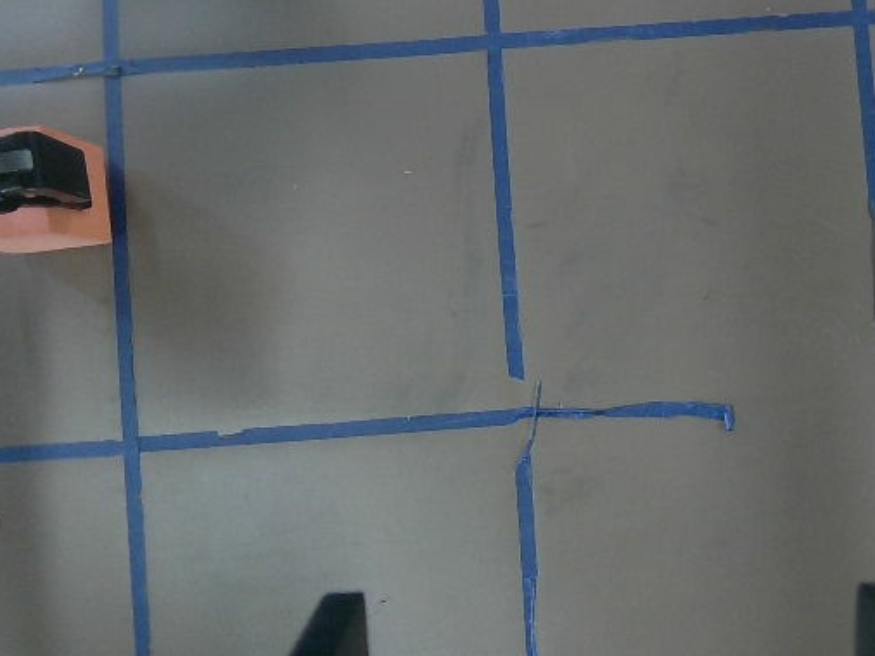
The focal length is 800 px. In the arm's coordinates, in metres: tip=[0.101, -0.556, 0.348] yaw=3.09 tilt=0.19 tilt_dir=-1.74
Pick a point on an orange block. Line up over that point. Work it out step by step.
Orange block: pixel (30, 229)
Spot straight below the gripper: (559, 456)
Gap right in the picture ~ -0.289 m
Gap up in the picture ~ 0.134 m
Picture right, in the arm's axes = (cos(yaw), sin(yaw)) = (cos(3.09), sin(3.09)) = (-0.999, 0.052)
Picture up, in the arm's axes = (-sin(yaw), cos(yaw)) = (-0.052, -0.999)
Move = gap right * picture right + gap up * picture up = -0.289 * (-0.999, 0.052) + 0.134 * (-0.052, -0.999) = (0.282, -0.149) m
Goal = tip + move = (0.101, -0.556) + (0.282, -0.149) = (0.383, -0.705) m
Distance to move = sqrt(0.282**2 + (-0.149)**2) = 0.319 m
Lined up before the move (within 0.02 m)? 0.319 >= 0.02, so no
